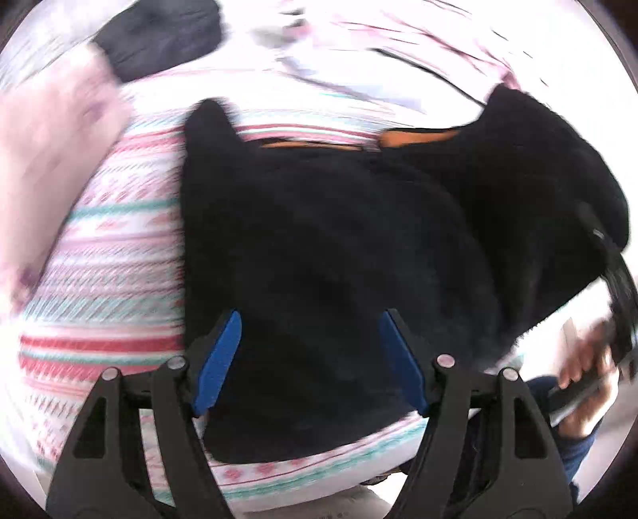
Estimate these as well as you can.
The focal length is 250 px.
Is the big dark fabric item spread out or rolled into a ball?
It is spread out mostly flat, with one end bunched up.
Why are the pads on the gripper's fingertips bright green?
They're blue, not green.
Need the farther of point (310, 56) and point (204, 201) from the camera.
Point (310, 56)
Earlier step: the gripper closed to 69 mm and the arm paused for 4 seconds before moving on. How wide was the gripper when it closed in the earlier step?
The gripper closed to 69 mm.
distance from camera to the striped bedspread seen at (119, 259), in inches?
7.2 in
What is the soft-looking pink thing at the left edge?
It looks like a pillow.
